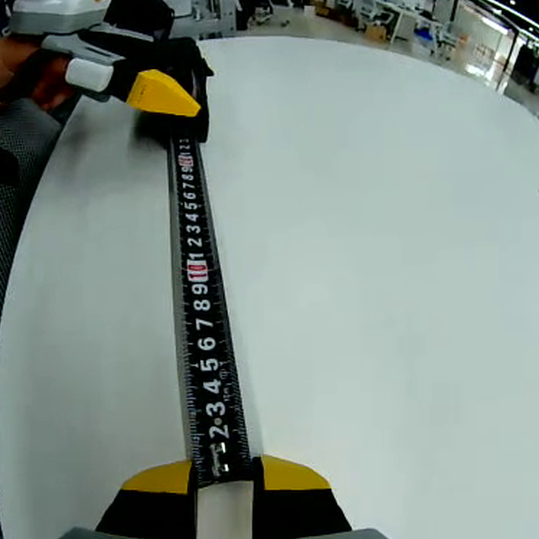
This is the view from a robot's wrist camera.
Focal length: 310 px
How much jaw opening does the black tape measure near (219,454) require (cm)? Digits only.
2.2
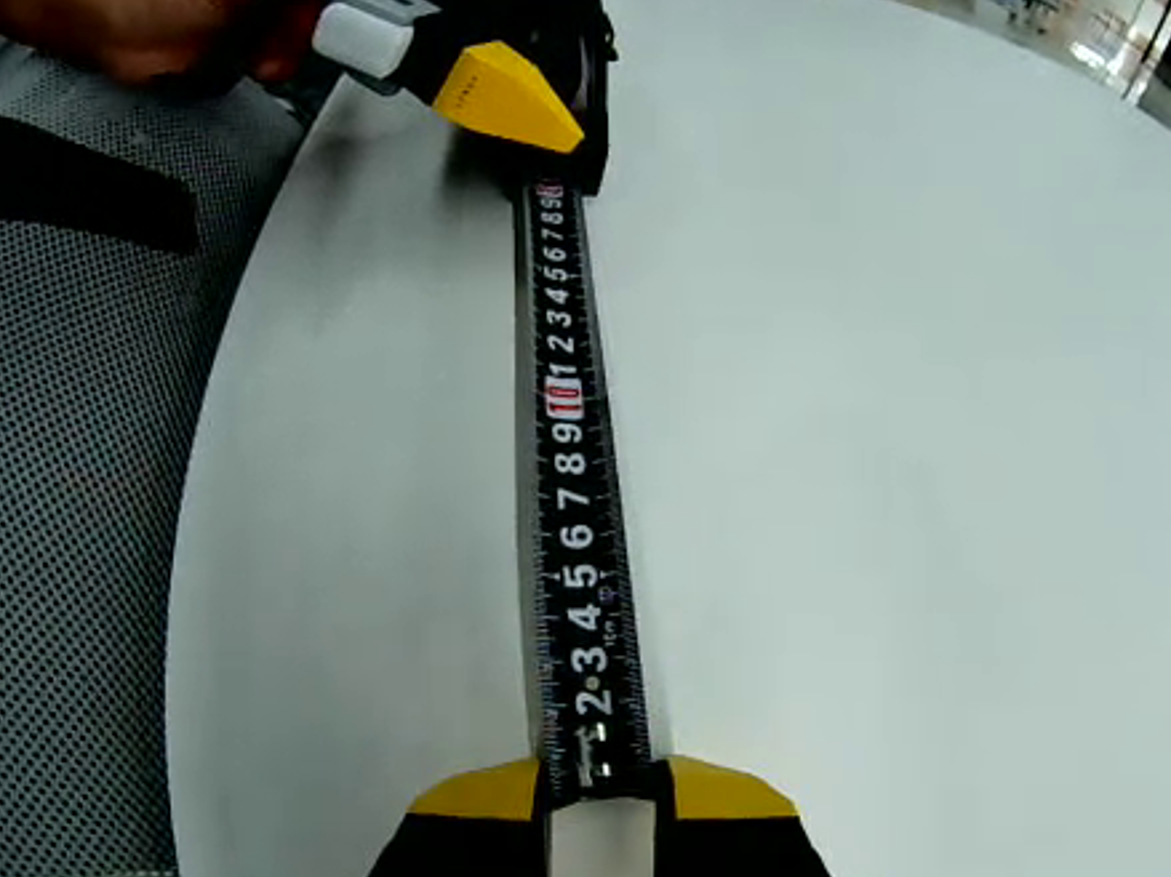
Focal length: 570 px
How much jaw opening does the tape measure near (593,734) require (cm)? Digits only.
2.1
